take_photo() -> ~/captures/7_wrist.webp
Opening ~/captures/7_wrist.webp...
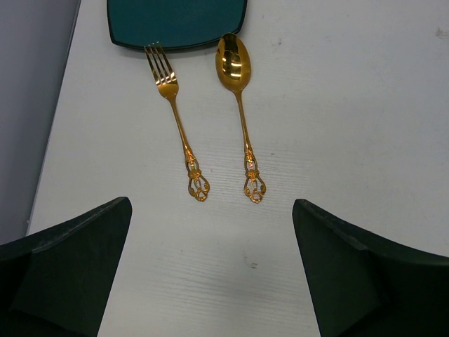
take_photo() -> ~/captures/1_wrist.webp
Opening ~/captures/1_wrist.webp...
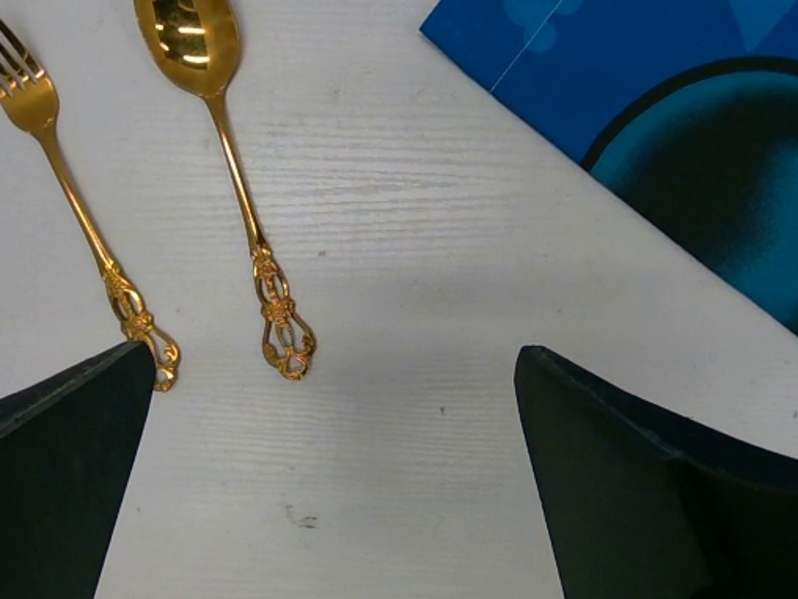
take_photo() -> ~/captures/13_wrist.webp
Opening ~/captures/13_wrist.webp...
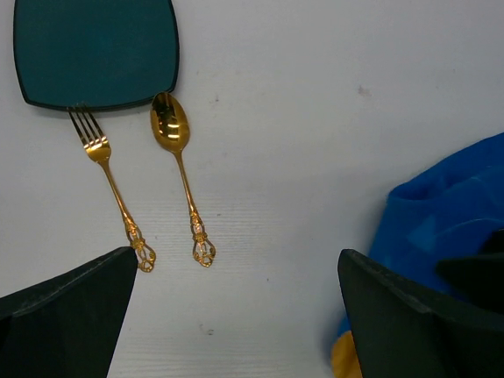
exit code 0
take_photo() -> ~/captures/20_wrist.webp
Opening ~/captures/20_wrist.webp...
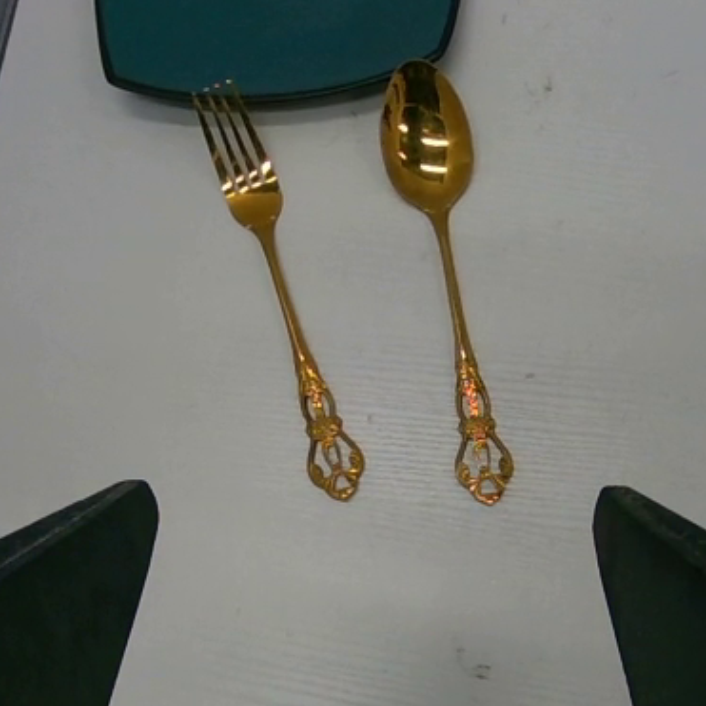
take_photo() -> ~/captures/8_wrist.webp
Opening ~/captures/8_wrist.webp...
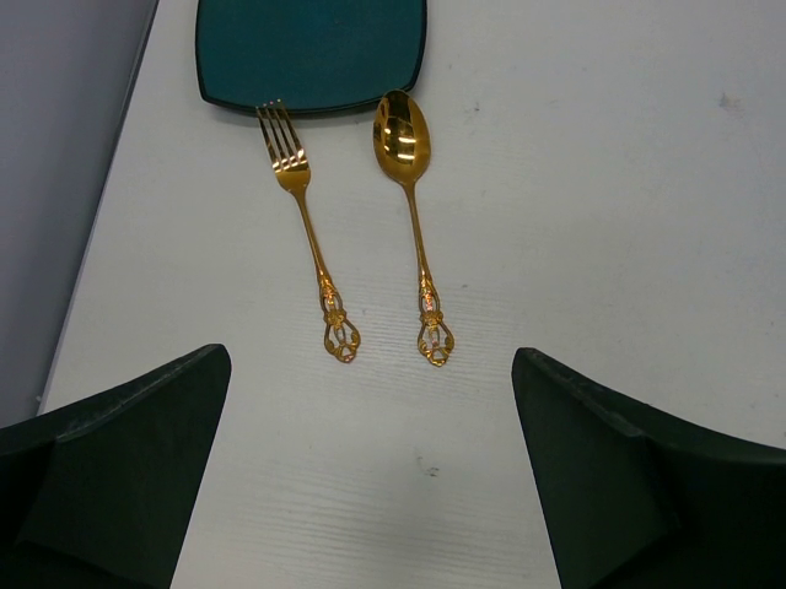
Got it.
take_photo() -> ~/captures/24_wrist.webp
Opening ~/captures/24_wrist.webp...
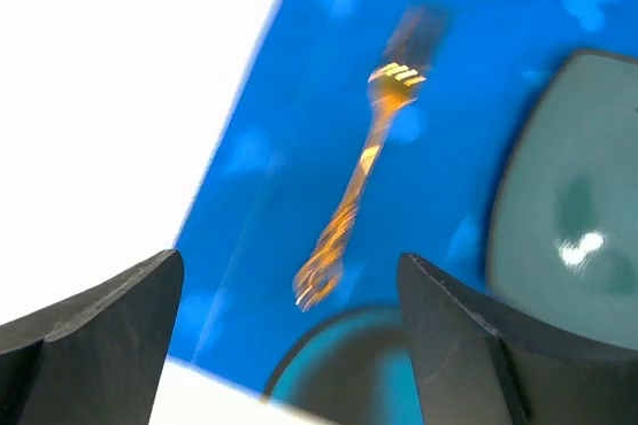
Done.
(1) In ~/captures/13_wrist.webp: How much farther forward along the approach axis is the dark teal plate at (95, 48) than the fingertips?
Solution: 32 centimeters
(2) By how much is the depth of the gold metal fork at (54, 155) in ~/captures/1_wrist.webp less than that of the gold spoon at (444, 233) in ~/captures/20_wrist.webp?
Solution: 6 centimeters
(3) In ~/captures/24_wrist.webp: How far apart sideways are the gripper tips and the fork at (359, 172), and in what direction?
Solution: 4 centimeters right
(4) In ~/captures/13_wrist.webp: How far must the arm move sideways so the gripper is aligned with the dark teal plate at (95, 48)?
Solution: 18 centimeters left
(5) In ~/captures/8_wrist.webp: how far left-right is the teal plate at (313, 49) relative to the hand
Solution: 5 centimeters left
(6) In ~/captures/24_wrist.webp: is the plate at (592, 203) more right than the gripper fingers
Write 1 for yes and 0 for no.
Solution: 1
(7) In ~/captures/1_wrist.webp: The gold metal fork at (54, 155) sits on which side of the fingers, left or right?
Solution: left
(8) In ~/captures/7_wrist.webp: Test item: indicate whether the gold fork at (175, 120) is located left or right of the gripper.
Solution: left
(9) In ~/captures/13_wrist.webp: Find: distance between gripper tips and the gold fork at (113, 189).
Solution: 28 centimeters
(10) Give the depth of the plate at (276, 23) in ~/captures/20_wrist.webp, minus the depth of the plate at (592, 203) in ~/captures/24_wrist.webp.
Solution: 6 centimeters
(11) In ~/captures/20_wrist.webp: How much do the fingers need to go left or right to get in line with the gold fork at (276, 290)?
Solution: 5 centimeters left
